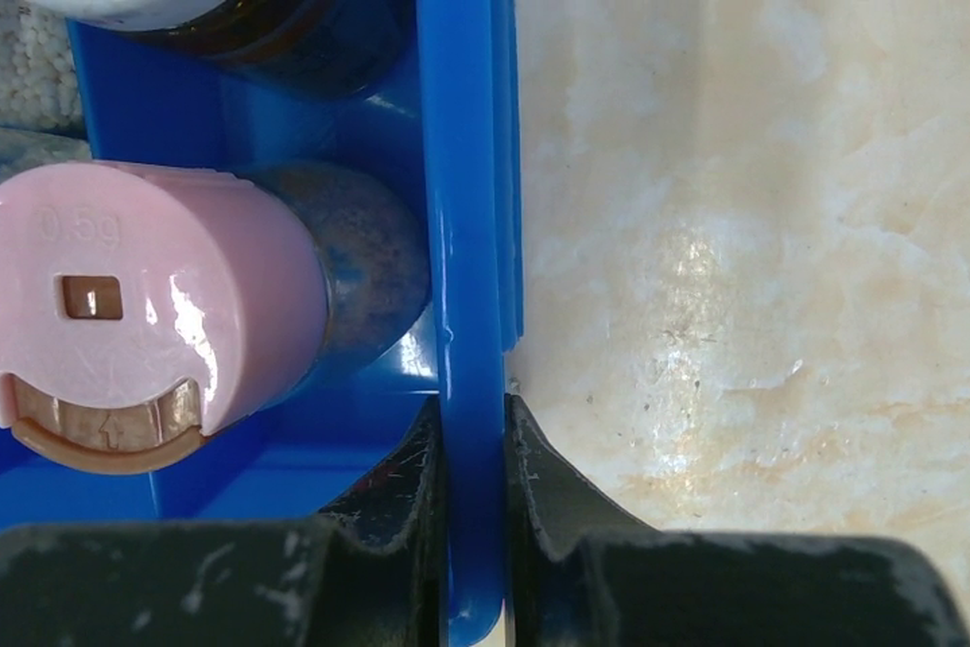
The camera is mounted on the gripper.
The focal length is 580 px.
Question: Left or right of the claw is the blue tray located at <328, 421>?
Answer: left

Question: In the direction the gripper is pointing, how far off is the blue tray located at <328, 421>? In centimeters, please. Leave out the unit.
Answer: 2.6

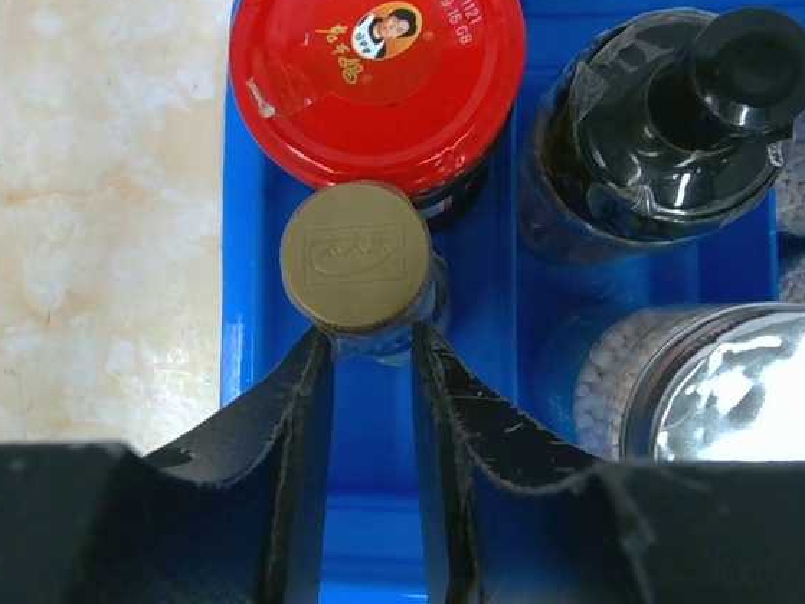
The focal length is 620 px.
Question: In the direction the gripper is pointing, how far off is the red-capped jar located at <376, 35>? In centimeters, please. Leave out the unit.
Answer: 4.1

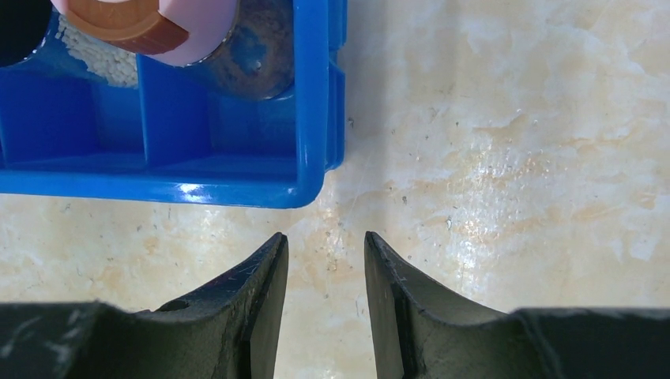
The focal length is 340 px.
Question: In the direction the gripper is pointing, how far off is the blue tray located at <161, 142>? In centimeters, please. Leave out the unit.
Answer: 4.7

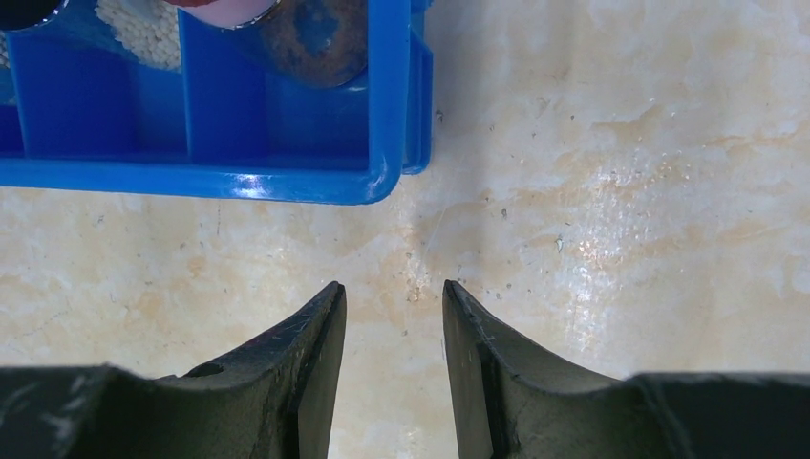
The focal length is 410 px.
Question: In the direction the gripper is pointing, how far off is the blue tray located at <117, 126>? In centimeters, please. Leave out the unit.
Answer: 10.5

